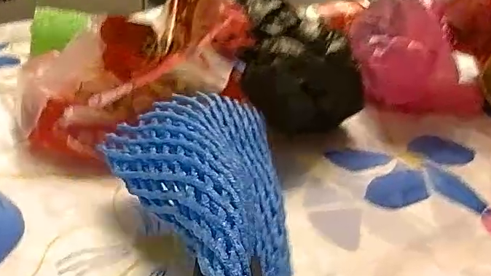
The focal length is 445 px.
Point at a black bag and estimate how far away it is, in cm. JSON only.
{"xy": [302, 78], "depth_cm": 21.9}
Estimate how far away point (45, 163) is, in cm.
21.4
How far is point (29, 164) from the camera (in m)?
0.21
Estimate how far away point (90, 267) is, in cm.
16.1
